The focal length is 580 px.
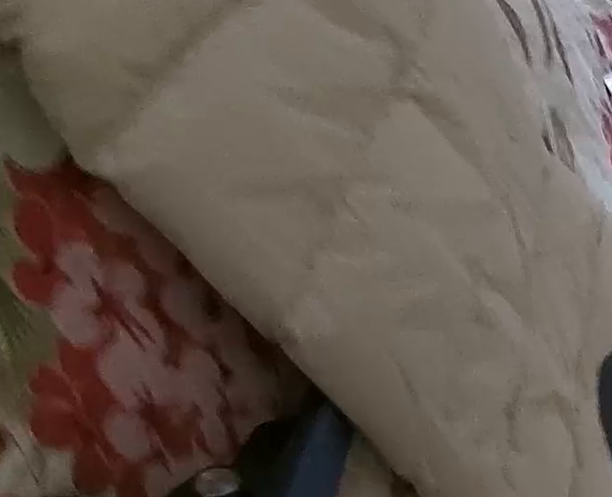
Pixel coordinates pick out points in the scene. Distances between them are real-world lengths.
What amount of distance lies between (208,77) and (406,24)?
0.06 meters

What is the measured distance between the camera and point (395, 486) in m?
0.13

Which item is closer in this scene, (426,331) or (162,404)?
(162,404)

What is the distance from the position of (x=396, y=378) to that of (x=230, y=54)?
0.07 meters

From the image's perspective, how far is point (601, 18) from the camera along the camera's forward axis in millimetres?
366

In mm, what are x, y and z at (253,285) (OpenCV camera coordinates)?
(-9, 6, 102)

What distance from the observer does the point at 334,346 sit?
109 mm

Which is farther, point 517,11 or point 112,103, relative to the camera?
point 517,11

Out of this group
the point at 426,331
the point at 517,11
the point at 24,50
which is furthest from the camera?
the point at 517,11

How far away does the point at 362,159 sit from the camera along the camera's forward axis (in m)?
0.12

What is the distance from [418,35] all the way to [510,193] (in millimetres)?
55

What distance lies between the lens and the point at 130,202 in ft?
0.31

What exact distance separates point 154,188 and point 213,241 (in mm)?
13

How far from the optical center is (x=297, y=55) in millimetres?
114

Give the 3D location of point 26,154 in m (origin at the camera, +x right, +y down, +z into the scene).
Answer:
(-0.046, -0.014, 0.087)

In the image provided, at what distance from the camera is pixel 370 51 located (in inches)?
5.08

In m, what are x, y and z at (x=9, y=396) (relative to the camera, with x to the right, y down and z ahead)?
(-0.046, 0.022, 0.079)

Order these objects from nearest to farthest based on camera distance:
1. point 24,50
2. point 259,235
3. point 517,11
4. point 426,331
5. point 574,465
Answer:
point 24,50
point 259,235
point 426,331
point 574,465
point 517,11

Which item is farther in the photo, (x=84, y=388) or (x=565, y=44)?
(x=565, y=44)

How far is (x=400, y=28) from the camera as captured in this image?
0.14 m

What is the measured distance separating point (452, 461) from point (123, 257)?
8.8 cm

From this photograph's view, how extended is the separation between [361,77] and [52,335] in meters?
0.08

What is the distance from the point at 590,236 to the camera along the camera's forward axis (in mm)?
210
